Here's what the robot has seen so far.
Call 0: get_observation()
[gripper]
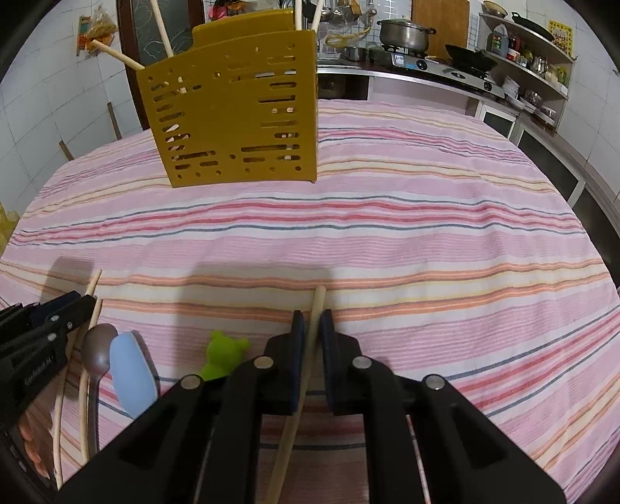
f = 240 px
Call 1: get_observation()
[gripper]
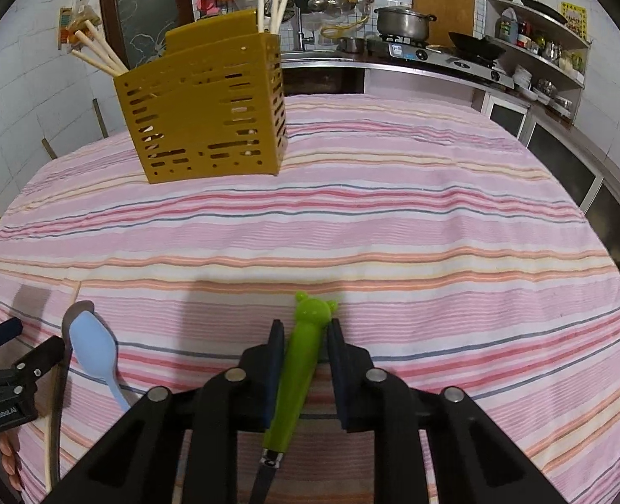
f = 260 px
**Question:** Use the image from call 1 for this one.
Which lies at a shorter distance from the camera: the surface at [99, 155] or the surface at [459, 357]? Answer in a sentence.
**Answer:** It looks like the surface at [459, 357] is nearer.

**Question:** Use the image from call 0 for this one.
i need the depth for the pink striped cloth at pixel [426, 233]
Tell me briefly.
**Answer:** Depth: 159 mm.

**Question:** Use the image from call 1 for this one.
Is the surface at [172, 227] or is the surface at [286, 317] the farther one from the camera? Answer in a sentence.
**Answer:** I'd go with the surface at [172, 227].

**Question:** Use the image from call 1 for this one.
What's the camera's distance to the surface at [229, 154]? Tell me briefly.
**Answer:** Around 217 mm.

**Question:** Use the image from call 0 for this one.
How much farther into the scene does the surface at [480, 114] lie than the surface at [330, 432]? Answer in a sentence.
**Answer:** Depth difference is 717 mm.

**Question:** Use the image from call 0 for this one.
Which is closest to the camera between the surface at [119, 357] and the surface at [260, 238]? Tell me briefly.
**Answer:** Looks like the surface at [119, 357].

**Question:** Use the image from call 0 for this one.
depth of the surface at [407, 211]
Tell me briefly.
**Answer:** Estimated at 173 mm.

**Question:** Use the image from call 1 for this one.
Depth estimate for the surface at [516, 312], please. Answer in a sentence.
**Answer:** It's roughly 122 mm from the lens.

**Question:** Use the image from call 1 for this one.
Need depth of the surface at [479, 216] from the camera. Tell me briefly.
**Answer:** Approximately 175 mm.

